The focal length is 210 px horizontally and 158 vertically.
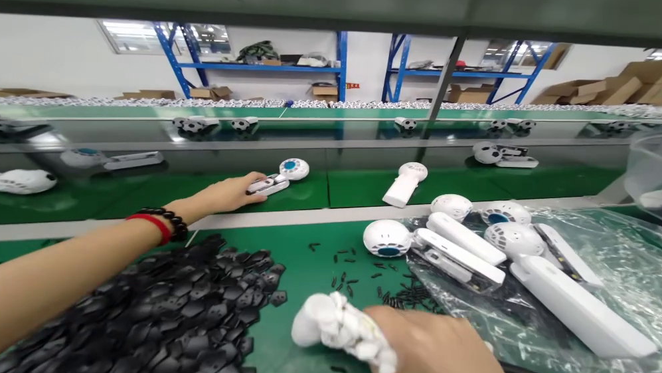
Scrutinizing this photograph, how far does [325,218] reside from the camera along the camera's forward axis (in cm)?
38.4

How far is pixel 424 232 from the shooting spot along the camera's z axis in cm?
28.1

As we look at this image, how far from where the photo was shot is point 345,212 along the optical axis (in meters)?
0.396

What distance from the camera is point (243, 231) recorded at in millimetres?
366

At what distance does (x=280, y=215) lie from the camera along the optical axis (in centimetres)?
40.1

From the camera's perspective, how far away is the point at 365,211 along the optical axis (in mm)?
393

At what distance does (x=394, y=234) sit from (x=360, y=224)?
0.336 feet

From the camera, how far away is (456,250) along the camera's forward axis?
256 mm

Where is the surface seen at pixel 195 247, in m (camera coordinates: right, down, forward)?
(-0.200, 0.118, 0.331)

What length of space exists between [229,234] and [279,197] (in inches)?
5.83

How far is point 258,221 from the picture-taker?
386 millimetres

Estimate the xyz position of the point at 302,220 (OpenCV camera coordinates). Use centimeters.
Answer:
(-5.1, 7.9, 38.6)

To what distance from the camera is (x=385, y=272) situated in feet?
0.934

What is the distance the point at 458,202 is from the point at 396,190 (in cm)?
11.3

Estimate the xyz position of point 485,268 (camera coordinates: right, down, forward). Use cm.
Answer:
(18.0, 12.6, 23.8)
